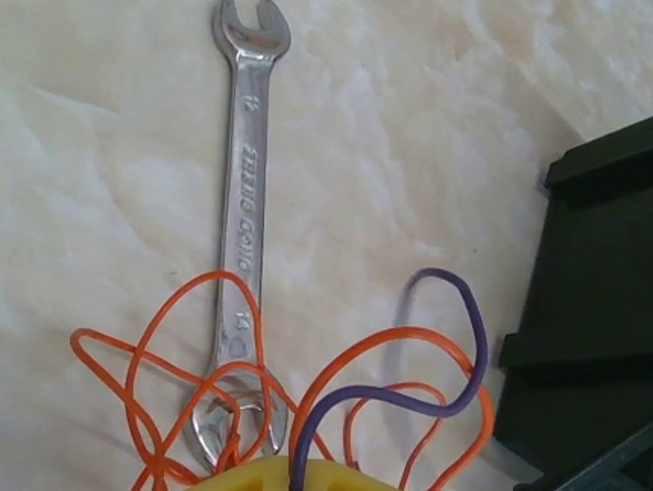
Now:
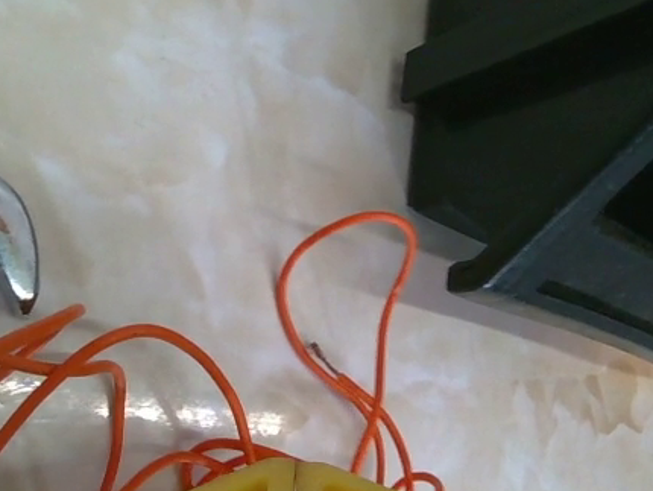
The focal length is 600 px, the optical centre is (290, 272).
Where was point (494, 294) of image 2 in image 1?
out of view
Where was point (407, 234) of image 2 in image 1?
[490, 456]
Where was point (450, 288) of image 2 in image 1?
out of view
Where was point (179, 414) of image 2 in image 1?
out of view
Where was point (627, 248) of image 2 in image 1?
out of view
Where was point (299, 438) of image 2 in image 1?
out of view
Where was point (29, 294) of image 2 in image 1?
[278, 446]
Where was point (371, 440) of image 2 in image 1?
out of view
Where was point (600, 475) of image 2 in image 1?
out of view
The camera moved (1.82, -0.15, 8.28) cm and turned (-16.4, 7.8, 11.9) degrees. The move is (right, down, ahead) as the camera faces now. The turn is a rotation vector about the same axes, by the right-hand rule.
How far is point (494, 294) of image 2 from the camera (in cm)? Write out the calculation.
Match in image 1: out of view, so can't triangulate
Estimated depth ≈ 12.1 cm
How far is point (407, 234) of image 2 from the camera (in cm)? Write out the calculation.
Match in image 1: (490, 456)
Lens distortion: small
With the camera's turn undone = (490, 456) rotated by (16.4, -7.8, -11.9) degrees = (411, 243)
Parallax in y = 243 - 234 = 9 px, too small to triangulate
Estimated depth ≈ 15.2 cm
